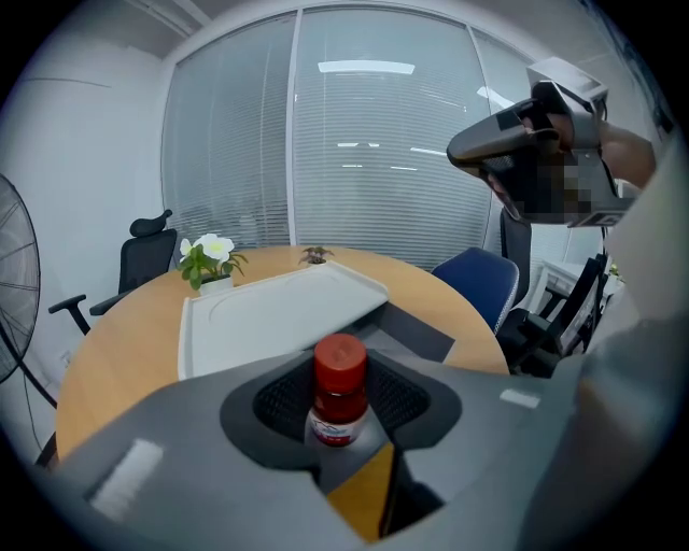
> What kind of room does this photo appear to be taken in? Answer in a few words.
An office or meeting room
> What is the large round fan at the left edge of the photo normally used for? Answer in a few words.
Blowing air to cool people
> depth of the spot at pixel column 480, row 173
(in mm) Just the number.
125
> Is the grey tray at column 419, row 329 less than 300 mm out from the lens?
Yep
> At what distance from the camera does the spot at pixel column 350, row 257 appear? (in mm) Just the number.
655
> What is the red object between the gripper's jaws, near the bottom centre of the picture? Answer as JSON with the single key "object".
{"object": "bottle"}
